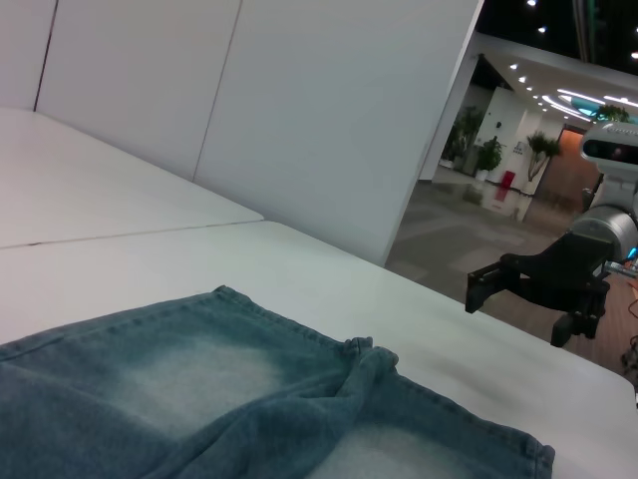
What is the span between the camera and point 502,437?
1.645 ft

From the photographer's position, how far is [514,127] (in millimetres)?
6121

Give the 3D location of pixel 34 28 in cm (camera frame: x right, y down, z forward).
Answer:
(-53.9, -41.6, 119.0)

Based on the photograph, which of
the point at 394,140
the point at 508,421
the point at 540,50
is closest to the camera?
the point at 508,421

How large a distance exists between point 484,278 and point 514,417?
0.433 ft

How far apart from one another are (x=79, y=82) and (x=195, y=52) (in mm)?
281

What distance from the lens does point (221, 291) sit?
61.5 cm

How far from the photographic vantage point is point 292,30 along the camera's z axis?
102.2 cm

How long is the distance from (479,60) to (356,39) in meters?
5.54

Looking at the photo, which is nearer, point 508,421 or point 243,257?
point 508,421

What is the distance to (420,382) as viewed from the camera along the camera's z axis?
581 millimetres

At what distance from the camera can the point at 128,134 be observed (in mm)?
1187

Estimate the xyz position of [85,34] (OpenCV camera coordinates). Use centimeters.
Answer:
(-44.5, -40.8, 120.2)

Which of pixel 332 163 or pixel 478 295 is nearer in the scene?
pixel 478 295

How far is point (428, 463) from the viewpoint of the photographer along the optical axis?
439 mm

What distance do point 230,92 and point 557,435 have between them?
0.78 metres

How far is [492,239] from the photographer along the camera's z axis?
19.799 ft

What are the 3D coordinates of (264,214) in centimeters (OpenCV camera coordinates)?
(-8.5, -5.1, 108.1)

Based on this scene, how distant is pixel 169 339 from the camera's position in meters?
0.49

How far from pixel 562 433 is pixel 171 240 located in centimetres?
48.2

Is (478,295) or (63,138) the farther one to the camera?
(63,138)

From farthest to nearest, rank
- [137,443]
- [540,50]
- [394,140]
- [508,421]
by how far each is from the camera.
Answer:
[540,50], [394,140], [508,421], [137,443]

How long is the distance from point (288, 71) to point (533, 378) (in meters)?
0.63
